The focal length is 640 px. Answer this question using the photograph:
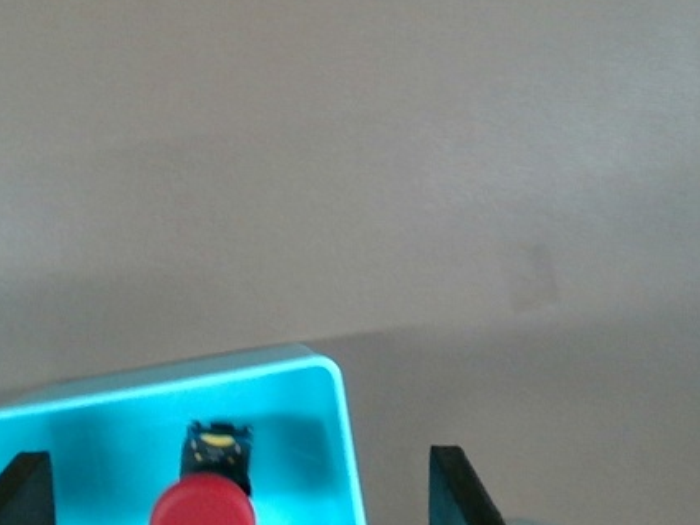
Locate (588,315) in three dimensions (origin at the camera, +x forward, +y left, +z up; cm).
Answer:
(32.2, -11.4, -2.5)

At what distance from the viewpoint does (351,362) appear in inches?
12.11

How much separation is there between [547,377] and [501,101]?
135 millimetres

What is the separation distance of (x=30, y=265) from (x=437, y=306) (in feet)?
0.632

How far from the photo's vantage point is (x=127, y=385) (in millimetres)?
242

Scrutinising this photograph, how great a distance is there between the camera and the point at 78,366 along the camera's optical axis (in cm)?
29.0

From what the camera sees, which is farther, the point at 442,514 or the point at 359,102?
the point at 359,102

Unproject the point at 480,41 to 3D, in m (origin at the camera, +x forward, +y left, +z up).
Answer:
(0.306, -0.062, 0.106)

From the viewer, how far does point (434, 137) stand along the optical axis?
1.005ft

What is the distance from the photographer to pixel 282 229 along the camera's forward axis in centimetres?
29.9

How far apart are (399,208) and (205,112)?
0.102m

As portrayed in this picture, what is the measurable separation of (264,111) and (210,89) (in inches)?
1.08

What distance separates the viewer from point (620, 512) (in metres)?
0.330

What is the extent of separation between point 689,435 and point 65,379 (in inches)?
11.86

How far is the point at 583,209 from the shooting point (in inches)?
12.53

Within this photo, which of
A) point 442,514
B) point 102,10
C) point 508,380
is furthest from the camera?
point 508,380

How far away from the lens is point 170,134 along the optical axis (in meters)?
0.289

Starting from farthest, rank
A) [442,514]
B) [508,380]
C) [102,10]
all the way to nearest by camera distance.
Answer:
1. [508,380]
2. [102,10]
3. [442,514]

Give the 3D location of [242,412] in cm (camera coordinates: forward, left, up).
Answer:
(30.1, 5.1, -7.0)

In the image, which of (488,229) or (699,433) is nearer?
(488,229)

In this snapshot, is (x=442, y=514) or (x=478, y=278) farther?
(x=478, y=278)

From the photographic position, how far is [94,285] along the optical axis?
0.289 m

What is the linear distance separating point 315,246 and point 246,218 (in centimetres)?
3.5
